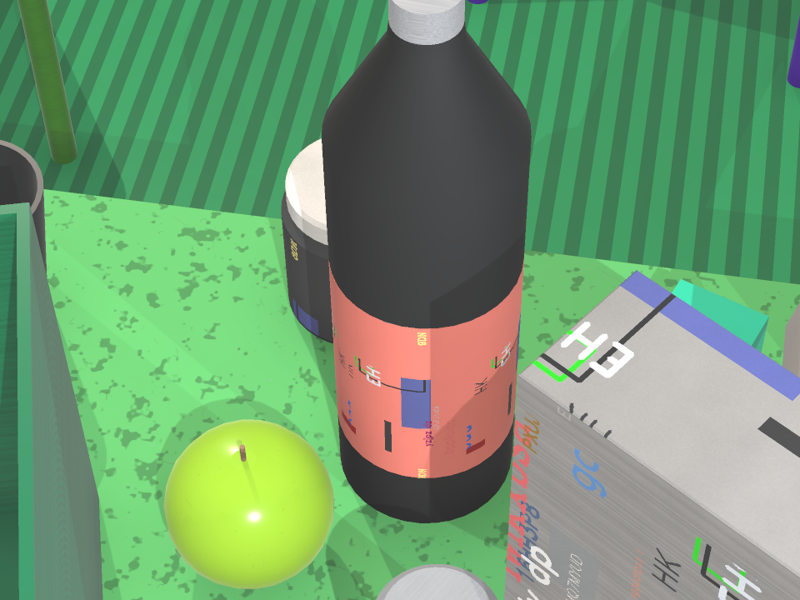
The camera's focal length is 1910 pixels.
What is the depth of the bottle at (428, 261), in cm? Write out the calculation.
Actual span ≈ 8.6 cm
Opposite edges: (328, 261), (523, 261)
Apparent span = 523 − 328 = 195 px
Distance = focal length × actual span / apparent span = 1910 × 8.6 / 195 = 84.2 cm
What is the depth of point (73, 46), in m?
2.16
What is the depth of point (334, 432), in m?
0.99
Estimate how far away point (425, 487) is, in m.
0.93
